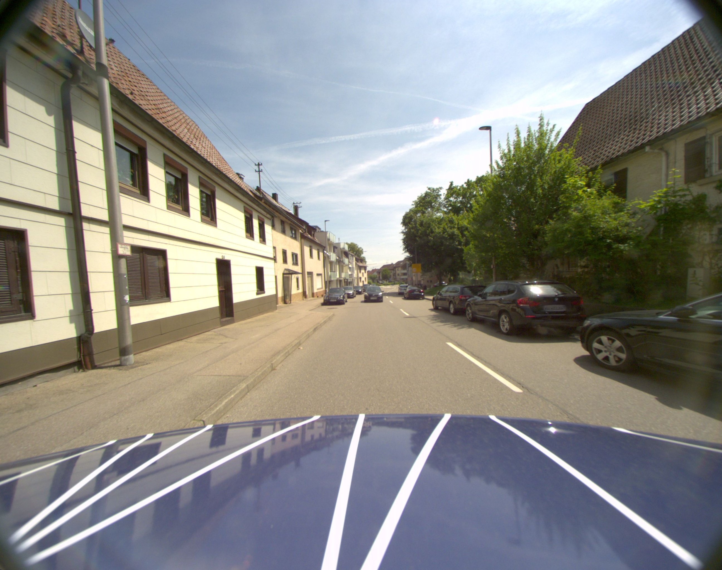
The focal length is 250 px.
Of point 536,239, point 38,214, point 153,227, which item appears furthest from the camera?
point 536,239

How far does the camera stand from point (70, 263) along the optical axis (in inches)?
159

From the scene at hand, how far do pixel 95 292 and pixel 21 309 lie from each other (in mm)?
1034

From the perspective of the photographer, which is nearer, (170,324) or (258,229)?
(170,324)

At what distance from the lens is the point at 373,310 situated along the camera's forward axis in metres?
16.8

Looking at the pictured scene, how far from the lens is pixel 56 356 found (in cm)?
383

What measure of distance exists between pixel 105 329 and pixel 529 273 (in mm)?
15067

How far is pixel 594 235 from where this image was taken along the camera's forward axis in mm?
7650

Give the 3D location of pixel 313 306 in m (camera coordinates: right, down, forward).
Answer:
(-3.74, 1.39, 19.31)

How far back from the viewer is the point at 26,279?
3544 mm

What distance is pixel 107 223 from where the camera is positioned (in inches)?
165

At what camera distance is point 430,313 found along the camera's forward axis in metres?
14.3

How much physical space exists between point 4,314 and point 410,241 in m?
37.3

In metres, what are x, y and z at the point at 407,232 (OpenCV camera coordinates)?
(8.41, -10.31, 47.56)

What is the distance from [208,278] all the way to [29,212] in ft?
13.9

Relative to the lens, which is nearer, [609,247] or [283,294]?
[609,247]

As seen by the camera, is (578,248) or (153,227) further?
(578,248)

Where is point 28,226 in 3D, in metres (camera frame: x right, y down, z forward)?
(-4.69, -0.86, 3.56)

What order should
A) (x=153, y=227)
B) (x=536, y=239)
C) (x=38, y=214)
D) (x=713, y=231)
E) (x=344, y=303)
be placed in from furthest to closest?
(x=344, y=303)
(x=536, y=239)
(x=713, y=231)
(x=153, y=227)
(x=38, y=214)

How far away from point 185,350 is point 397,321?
8.13 m

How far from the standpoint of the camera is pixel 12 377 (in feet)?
10.9

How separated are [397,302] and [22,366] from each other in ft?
71.6

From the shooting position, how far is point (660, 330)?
3391mm
